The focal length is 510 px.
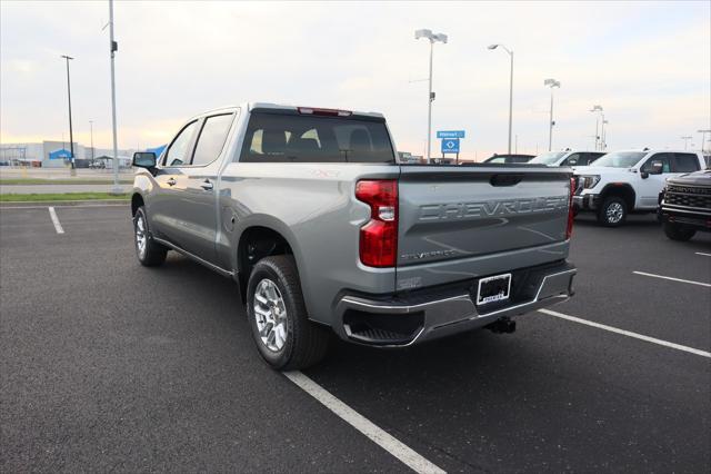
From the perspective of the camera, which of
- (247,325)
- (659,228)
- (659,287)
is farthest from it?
(659,228)

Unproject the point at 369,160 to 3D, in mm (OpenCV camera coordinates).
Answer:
(135, -738, 4941)

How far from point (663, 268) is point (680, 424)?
5.32m

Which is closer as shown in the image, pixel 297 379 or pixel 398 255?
pixel 398 255

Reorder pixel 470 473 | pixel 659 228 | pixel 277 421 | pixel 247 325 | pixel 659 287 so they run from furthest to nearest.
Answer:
pixel 659 228
pixel 659 287
pixel 247 325
pixel 277 421
pixel 470 473

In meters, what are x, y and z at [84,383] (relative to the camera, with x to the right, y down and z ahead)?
(-1.80, 0.97, 3.39)

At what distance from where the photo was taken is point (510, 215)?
327cm

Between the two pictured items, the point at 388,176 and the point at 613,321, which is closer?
the point at 388,176

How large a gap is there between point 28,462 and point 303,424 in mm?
1384

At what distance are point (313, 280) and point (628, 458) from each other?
1.95 metres

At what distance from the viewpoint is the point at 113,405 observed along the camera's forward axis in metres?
3.10

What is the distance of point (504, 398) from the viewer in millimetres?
3301

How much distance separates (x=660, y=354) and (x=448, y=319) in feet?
7.83

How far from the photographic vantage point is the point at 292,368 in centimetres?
353

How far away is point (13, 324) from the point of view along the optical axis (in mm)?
4539

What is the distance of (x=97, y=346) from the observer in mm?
4031

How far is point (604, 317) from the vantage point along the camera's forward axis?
506 cm

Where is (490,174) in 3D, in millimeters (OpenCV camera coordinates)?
(825, -384, 3115)

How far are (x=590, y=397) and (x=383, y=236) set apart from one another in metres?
1.87

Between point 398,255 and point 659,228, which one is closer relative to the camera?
point 398,255

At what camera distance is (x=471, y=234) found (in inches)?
120

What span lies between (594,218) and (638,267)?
7700 millimetres

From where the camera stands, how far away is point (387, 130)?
5.17 m
